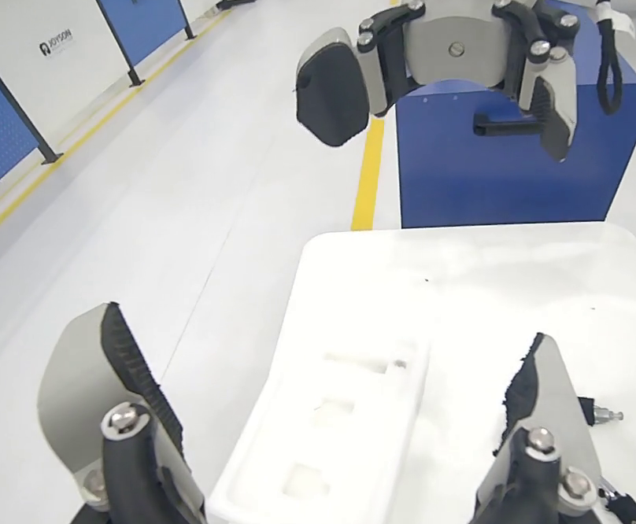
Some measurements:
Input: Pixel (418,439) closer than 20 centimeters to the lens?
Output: No.
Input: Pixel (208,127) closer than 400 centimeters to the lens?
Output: Yes.
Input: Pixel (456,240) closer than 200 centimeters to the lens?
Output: Yes.
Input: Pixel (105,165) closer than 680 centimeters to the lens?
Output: Yes.
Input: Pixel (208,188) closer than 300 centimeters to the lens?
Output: Yes.
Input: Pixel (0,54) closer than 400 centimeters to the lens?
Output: Yes.
